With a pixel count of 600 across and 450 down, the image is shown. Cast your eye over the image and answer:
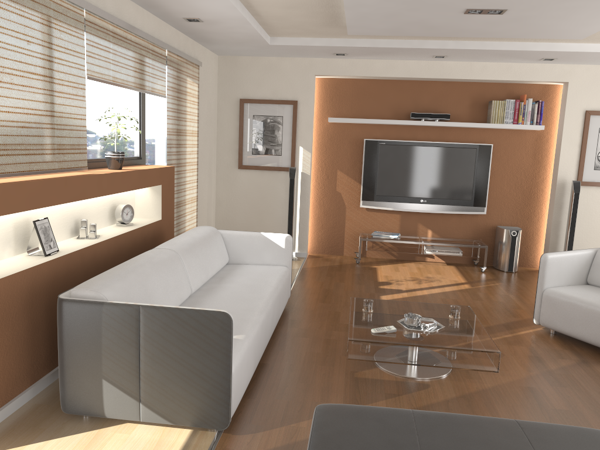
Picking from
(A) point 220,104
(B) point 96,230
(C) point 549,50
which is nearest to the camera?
(B) point 96,230

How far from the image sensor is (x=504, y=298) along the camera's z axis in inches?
207

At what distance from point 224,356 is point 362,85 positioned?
491 centimetres

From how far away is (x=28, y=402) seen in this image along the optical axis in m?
2.85

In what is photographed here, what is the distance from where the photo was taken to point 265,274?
4.30 meters

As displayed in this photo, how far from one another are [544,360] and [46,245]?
135 inches

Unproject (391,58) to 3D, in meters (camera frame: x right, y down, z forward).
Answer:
(1.09, -1.99, 6.23)

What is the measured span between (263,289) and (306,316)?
29.9 inches

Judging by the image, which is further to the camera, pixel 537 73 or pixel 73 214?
pixel 537 73

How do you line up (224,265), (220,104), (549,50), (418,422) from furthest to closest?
1. (220,104)
2. (549,50)
3. (224,265)
4. (418,422)

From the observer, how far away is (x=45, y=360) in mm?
3032

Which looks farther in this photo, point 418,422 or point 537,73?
point 537,73

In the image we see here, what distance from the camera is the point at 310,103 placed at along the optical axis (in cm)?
648

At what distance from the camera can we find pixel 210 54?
245 inches

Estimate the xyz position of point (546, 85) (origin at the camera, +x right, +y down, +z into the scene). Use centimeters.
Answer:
(302, -171, 637)

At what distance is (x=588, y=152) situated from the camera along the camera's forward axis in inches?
244

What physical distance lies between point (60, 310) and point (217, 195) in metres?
4.31

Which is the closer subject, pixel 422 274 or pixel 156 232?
pixel 156 232

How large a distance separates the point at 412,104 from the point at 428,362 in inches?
166

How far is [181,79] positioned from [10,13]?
103 inches

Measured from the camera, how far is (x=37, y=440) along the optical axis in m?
2.50

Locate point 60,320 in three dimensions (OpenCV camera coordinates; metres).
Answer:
(-1.19, 0.47, 2.58)

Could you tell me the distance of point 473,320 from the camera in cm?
362
